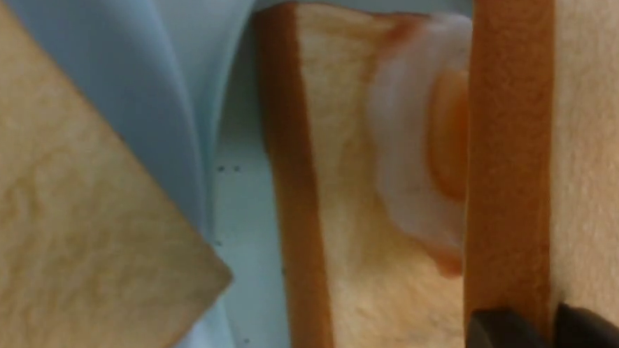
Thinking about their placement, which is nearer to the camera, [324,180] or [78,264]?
[78,264]

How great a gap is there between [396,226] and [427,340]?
35 mm

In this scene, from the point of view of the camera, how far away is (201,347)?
14.9cm

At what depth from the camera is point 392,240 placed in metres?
0.173

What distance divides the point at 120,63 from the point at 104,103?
0.033ft

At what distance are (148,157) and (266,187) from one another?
0.037 metres

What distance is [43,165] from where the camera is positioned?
0.089 m

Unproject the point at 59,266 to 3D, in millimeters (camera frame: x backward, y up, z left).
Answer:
(-89, -13, 36)

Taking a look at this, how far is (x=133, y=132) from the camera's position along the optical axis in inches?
5.45

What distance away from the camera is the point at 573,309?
0.113 m

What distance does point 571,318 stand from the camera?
0.110 m

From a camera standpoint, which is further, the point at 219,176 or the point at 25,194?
the point at 219,176

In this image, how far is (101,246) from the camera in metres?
0.094

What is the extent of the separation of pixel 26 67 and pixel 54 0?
0.164 ft

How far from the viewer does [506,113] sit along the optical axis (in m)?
0.124

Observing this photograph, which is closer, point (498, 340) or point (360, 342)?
point (498, 340)

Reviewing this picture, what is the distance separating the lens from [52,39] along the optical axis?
131 mm

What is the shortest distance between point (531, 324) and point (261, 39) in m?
0.097

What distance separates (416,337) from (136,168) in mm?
108

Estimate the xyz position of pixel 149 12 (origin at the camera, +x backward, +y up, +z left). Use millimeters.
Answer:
(-146, 37, 37)

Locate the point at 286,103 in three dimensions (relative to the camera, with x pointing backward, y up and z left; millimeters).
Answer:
(-161, 18, 6)
